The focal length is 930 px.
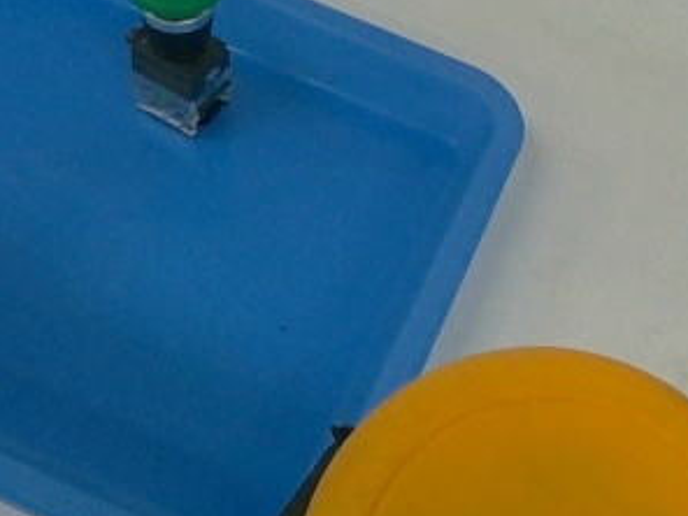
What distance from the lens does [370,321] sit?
1.235 feet

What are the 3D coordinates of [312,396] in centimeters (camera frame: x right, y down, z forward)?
(-1.2, 5.3, 35.5)

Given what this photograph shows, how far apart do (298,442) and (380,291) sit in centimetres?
7.5

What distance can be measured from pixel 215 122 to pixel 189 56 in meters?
0.045

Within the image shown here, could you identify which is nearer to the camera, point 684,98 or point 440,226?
point 440,226

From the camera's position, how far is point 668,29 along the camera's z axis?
0.504 m

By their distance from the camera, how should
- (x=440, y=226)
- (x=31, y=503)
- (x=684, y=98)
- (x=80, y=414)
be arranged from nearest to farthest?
(x=31, y=503)
(x=80, y=414)
(x=440, y=226)
(x=684, y=98)

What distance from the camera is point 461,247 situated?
367 mm

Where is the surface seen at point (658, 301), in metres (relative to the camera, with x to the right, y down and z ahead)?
(0.140, 0.020, 0.403)

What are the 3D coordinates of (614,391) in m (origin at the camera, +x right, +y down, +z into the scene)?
(0.021, 0.010, 0.069)

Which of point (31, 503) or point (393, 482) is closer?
point (393, 482)

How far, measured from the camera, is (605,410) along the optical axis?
2.69 inches

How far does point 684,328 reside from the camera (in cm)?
39.6

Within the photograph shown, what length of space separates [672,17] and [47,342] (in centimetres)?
37.2

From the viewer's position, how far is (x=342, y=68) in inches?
17.12

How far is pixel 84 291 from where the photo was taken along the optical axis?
1.219 ft

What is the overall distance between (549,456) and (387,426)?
1.2 centimetres

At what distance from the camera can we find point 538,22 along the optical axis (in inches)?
19.44

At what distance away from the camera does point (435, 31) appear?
1.577ft

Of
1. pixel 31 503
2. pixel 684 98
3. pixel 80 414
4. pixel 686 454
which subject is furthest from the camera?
pixel 684 98

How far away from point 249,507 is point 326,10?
0.755 ft

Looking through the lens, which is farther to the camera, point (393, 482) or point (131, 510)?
point (131, 510)

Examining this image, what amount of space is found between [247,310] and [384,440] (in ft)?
1.007
